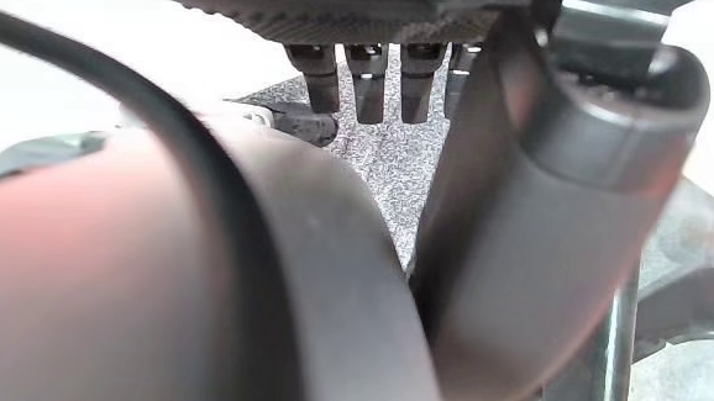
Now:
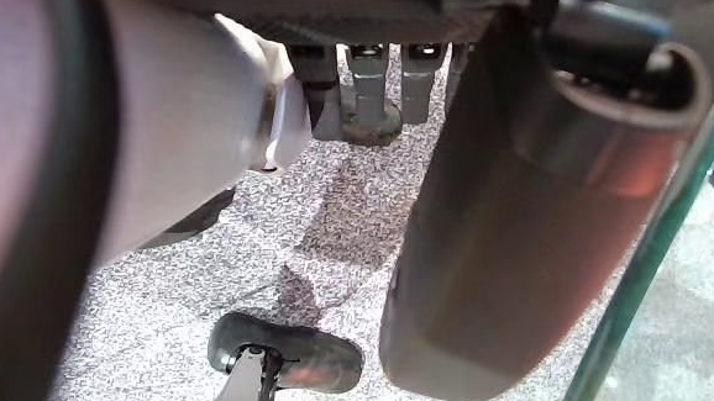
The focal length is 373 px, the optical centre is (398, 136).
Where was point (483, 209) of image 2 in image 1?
on the gripper
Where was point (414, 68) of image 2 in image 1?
on the gripper
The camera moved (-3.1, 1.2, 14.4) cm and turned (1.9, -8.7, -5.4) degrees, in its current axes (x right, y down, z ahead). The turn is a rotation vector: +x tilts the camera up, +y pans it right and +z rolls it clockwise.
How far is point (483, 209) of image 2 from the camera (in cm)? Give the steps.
In image 1: it moves with the camera, so can't triangulate
Depth: about 6.1 cm
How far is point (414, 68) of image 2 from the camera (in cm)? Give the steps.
In image 1: it moves with the camera, so can't triangulate
Depth: about 12.8 cm
